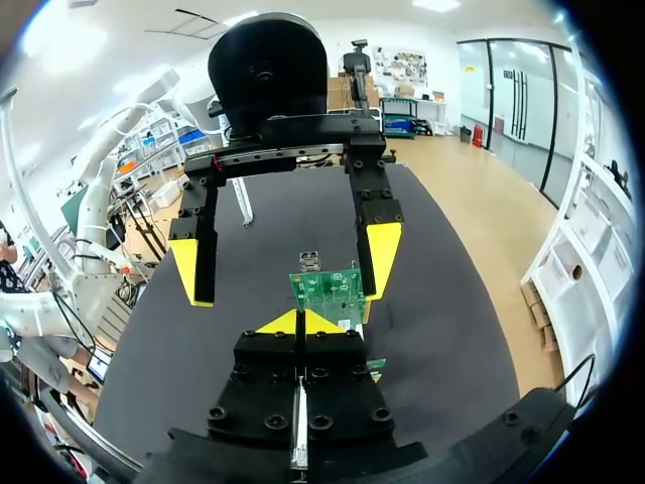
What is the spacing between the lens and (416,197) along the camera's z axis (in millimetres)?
478

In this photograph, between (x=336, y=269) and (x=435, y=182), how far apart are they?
2162mm

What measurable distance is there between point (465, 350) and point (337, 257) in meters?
0.263

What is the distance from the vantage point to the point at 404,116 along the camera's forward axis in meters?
3.148

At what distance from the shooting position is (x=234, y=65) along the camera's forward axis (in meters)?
0.081

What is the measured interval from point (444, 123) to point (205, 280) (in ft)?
16.038

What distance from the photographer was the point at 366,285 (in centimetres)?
10.7

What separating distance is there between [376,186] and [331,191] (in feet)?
1.476

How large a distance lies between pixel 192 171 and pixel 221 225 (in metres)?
0.420

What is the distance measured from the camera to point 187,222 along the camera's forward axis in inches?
4.27

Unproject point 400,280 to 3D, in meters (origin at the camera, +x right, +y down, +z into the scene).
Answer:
(0.144, 0.071, 0.311)

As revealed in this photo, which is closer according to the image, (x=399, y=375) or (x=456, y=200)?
(x=399, y=375)

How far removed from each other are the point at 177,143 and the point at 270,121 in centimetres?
450.2

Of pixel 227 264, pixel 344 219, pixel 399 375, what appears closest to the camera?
pixel 399 375

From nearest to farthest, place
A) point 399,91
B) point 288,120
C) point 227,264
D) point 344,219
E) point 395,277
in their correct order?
1. point 288,120
2. point 395,277
3. point 227,264
4. point 344,219
5. point 399,91

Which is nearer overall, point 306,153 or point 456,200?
point 306,153

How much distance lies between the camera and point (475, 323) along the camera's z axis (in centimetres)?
21.9

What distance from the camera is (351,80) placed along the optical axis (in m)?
1.830

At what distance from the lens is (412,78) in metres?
2.887

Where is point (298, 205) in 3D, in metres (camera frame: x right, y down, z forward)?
(-0.027, -0.075, 0.524)

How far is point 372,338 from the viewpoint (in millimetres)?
249

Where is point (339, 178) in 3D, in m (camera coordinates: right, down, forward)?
(0.086, -0.165, 0.602)

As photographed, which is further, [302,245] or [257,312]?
[302,245]
